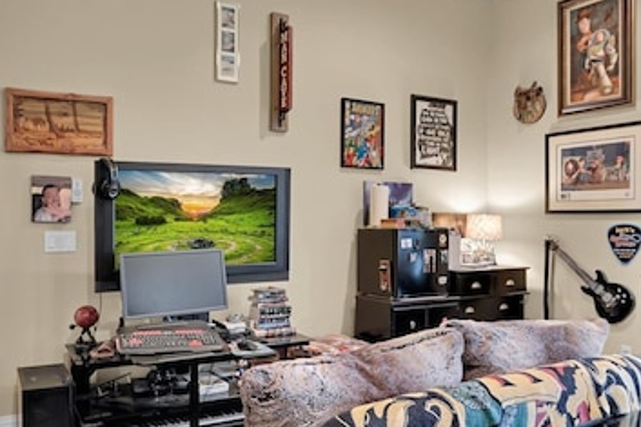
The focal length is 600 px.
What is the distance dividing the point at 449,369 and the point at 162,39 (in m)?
2.79

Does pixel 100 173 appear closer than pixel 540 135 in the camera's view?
Yes

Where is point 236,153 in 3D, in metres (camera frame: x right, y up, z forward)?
(-0.55, 0.39, 3.89)

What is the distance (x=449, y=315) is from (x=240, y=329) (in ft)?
5.38

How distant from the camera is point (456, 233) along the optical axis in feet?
15.2

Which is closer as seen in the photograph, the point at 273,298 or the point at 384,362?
the point at 384,362

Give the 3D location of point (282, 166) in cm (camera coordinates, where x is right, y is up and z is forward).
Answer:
(-27, 32, 408)

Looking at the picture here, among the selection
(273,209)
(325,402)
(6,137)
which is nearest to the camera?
(325,402)

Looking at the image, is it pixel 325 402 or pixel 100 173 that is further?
pixel 100 173

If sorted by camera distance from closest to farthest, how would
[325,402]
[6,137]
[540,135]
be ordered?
1. [325,402]
2. [6,137]
3. [540,135]

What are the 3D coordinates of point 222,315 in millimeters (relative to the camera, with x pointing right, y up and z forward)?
(-629, -646, 3779)

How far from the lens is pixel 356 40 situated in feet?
14.7

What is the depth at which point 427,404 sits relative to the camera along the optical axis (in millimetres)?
1354

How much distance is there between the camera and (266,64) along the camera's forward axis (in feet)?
13.1

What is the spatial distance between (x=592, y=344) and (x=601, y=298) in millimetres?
2750

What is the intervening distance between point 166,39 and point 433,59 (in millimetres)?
2279

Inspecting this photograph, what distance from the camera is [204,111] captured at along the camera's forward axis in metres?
3.75

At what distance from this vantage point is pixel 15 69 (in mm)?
3122

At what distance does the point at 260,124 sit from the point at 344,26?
105 cm

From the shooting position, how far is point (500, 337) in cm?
177

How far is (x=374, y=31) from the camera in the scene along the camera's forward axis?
4.59 m

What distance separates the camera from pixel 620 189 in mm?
4394

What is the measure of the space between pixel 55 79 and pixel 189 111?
2.65ft
